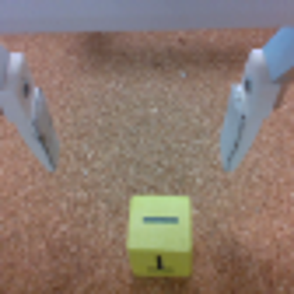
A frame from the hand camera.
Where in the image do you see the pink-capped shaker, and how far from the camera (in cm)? I can't see the pink-capped shaker here.
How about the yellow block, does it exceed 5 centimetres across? No.
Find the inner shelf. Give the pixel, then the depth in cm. This image doesn't seem to have an inner shelf in it.
